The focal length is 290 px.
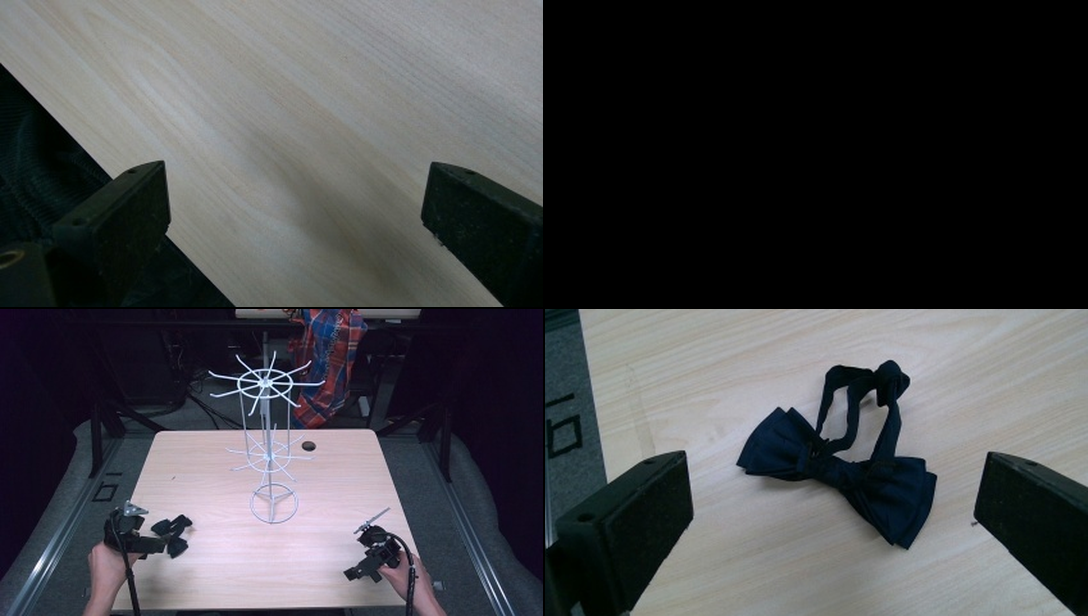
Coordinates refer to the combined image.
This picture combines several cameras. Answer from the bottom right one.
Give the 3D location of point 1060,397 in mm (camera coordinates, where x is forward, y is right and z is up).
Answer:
(192, 160, 43)

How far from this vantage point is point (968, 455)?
186 mm

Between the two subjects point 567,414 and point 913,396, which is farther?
point 567,414

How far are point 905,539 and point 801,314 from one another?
181 mm

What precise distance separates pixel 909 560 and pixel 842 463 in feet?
0.226

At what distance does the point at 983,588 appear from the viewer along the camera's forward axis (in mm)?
164

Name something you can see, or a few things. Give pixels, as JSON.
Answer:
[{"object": "dark navy bow tie", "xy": [845, 478]}]

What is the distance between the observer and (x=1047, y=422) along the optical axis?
18.8cm

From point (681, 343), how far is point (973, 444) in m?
0.225

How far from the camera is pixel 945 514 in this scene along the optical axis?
177mm

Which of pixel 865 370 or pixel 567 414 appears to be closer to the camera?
pixel 865 370

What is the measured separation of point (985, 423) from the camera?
0.191 meters

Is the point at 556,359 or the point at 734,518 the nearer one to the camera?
the point at 734,518

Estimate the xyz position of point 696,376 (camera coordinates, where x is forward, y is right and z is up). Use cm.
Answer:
(21.7, -9.0, 6.4)

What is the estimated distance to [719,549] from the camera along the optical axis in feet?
0.592

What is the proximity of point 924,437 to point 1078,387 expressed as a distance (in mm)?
107

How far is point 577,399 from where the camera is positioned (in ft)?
3.619

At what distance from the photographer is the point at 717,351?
0.222 meters
